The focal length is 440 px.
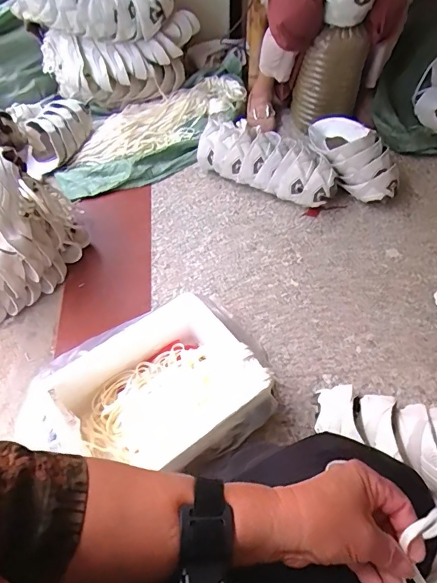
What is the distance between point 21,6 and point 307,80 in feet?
2.654

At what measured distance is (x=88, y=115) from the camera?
136.3 centimetres

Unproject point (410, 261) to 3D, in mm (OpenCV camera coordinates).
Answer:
(488, -75, 1107)

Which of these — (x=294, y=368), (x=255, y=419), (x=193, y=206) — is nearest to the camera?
(x=255, y=419)

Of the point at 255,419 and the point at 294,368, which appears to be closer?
the point at 255,419

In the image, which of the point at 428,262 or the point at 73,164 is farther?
the point at 73,164

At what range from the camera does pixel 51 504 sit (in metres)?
0.277

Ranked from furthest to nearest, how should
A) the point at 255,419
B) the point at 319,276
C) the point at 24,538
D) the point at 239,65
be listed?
the point at 239,65 → the point at 319,276 → the point at 255,419 → the point at 24,538

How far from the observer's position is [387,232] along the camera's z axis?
115.8 centimetres

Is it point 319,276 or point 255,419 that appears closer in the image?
point 255,419

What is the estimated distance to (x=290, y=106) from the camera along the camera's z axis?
1.418 m

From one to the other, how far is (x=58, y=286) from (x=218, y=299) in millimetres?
406

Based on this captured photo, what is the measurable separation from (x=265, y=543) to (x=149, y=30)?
4.330 ft

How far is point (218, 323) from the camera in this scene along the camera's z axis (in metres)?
0.880

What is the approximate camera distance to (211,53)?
57.40 inches

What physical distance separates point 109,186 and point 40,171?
278mm

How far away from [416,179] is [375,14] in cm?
44.9

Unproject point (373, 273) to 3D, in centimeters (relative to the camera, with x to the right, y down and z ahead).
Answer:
(38.8, -4.6, 109.2)

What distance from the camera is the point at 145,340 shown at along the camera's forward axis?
0.858 m

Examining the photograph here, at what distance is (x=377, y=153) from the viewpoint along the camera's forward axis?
114.3cm

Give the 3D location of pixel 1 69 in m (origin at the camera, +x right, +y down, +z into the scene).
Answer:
(-0.703, -0.716, 1.407)

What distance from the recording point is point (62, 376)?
2.536 ft

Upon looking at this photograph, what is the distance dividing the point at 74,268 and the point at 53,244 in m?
0.080
